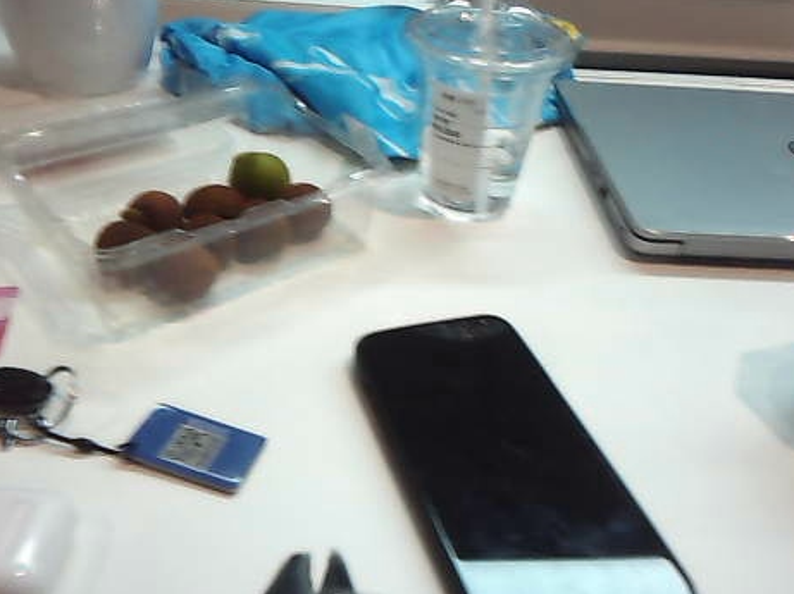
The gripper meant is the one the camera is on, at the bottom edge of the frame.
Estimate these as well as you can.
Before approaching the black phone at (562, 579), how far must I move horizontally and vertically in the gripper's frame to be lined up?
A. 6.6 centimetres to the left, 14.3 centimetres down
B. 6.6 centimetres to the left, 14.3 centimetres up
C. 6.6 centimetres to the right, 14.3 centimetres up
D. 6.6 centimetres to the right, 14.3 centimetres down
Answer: D
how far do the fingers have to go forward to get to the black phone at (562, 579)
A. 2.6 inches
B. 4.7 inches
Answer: B
